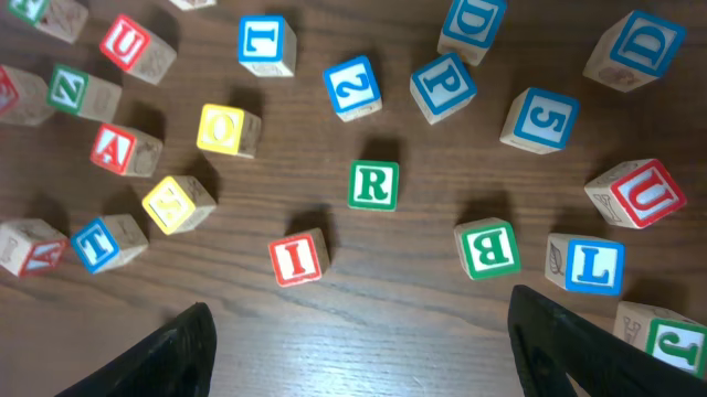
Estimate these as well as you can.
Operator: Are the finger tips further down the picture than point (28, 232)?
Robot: yes
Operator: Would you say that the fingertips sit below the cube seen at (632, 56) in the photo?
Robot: yes
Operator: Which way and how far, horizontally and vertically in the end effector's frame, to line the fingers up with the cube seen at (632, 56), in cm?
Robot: 15.8 to the right; 6.0 up
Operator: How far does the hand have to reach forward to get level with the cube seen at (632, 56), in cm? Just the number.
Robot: 14.4
